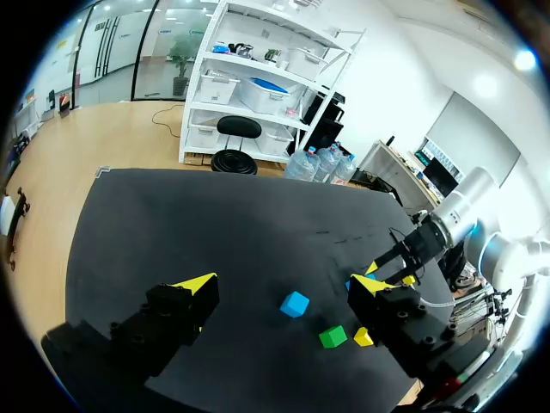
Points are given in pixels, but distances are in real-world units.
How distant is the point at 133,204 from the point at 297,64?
147.2cm

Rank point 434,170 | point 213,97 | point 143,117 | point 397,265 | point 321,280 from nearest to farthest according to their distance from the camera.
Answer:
point 321,280, point 397,265, point 213,97, point 143,117, point 434,170

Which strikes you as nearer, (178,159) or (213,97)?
(213,97)

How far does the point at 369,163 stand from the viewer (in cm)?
290.1

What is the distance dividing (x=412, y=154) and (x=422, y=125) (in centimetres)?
62.8

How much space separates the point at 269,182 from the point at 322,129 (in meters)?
1.561

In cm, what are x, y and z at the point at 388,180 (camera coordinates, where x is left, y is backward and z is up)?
(-204.6, -305.1, 58.3)

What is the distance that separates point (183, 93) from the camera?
221.7 cm

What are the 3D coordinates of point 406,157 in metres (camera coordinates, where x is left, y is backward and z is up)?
(-2.194, -2.570, 0.931)

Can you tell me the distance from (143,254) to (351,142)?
278.0cm

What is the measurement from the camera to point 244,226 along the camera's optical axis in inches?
13.48

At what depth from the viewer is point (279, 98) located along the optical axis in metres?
1.252

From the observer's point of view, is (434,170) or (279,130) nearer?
(279,130)

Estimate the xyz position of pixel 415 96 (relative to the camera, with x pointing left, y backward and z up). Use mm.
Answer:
(-2122, -1880, 1821)

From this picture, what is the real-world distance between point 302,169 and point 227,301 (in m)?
1.406

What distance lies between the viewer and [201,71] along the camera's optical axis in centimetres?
104.5

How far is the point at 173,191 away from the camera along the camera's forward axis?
1.047 ft

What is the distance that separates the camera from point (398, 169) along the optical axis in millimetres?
2856

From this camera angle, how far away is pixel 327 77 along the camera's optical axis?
1.610m

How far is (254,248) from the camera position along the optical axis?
0.320m

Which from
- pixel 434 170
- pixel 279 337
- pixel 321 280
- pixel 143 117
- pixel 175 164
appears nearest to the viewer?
pixel 279 337

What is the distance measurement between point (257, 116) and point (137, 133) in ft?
4.734

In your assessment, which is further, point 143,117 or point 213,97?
point 143,117
